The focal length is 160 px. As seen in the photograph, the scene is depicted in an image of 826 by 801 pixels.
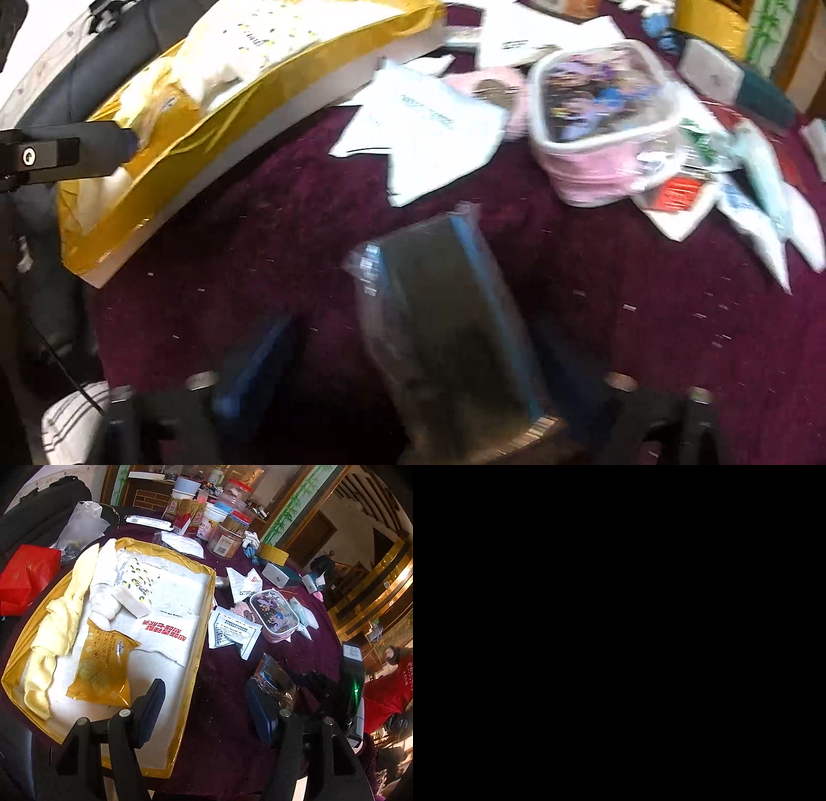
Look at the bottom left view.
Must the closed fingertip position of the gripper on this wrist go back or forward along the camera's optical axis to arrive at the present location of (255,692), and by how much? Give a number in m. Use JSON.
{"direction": "back", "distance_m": 0.036}

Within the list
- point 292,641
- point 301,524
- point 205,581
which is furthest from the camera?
point 301,524

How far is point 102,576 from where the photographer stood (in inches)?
5.90

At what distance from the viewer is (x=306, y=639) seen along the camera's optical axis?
1.174ft

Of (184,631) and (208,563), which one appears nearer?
(184,631)

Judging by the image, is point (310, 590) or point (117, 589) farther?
point (310, 590)

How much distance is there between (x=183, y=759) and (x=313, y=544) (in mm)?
5024

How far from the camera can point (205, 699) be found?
180mm

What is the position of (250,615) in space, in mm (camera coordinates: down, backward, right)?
(-41, -258, 77)

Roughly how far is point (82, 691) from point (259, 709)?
142 millimetres

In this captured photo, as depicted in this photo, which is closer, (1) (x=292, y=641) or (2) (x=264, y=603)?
(2) (x=264, y=603)

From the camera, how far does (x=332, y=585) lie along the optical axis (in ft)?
7.74

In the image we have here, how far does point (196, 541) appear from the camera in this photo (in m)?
0.38

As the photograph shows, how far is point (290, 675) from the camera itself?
0.751 feet

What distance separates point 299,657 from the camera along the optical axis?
0.995ft

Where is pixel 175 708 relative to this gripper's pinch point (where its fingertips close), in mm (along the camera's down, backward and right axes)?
(37, -22, -30)

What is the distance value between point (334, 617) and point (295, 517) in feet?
5.13

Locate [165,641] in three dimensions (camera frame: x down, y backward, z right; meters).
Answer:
(0.002, -0.185, -0.047)

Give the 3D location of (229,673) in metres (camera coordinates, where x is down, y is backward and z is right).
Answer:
(0.046, -0.211, 0.035)

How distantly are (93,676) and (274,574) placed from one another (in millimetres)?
481

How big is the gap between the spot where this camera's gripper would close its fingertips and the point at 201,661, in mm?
73

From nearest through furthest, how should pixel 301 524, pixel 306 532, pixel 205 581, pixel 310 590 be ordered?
pixel 205 581 < pixel 310 590 < pixel 301 524 < pixel 306 532

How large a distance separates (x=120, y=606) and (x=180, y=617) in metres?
0.08

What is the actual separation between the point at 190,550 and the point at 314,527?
464.3 centimetres

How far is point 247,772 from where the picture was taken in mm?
145

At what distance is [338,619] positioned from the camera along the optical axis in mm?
1633

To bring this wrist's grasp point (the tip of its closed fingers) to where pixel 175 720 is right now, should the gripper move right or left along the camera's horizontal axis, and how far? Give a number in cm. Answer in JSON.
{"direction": "left", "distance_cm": 3.0}
